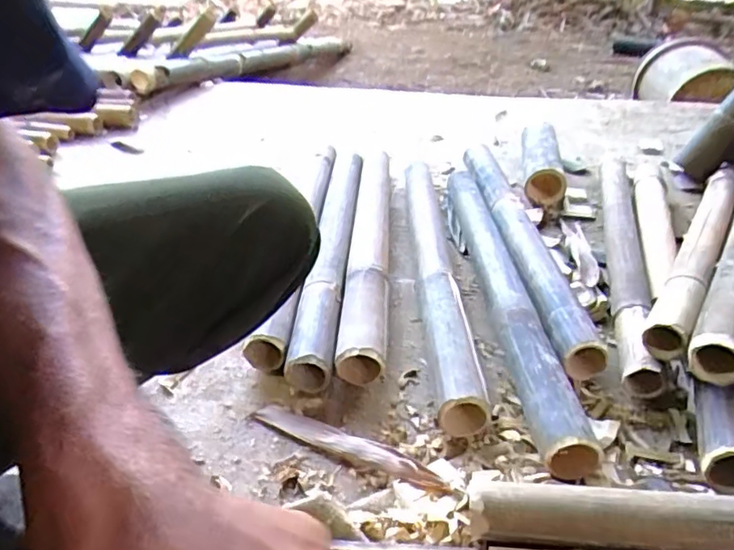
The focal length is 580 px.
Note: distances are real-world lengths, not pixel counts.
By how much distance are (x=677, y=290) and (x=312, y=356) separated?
1.373 ft

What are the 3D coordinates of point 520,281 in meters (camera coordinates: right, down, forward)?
(0.199, 0.009, 0.755)

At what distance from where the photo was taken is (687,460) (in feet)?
1.850

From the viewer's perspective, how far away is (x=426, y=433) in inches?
24.53

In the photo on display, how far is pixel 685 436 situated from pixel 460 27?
2386 millimetres

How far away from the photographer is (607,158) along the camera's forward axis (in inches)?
42.87

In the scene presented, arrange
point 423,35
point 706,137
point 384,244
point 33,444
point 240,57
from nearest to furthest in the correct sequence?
point 33,444
point 384,244
point 706,137
point 240,57
point 423,35

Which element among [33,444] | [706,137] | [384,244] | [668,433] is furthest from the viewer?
[706,137]

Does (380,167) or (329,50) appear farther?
(329,50)

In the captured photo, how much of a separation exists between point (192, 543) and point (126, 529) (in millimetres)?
21

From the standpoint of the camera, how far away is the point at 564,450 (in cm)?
53.9

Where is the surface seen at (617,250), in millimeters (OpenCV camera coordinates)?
(340, -33, 790)

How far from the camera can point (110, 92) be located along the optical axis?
1552 mm

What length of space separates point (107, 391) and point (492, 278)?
64.8cm

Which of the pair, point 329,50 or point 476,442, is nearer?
point 476,442

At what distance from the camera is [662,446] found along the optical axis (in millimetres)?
581

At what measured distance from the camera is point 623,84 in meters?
2.075

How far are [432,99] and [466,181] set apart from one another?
2.016 ft

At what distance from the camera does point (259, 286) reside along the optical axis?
0.428 metres

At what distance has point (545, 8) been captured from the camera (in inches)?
102.63

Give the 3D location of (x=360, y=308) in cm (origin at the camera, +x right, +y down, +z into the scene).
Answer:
(-0.8, 4.2, 72.8)

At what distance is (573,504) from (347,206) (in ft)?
1.985

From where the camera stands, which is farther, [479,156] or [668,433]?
[479,156]
